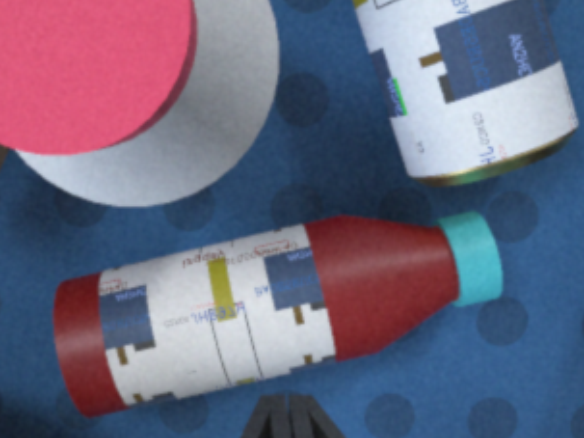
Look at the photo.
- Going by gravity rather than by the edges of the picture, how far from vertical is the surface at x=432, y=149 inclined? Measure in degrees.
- About 36 degrees.
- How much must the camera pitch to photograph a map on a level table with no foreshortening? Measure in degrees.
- About 10 degrees.
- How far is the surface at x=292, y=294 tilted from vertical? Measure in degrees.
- About 71 degrees.
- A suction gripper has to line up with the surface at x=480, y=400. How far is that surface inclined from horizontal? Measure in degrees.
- About 0 degrees.
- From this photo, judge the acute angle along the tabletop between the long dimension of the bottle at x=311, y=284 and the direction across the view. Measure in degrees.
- About 13 degrees.
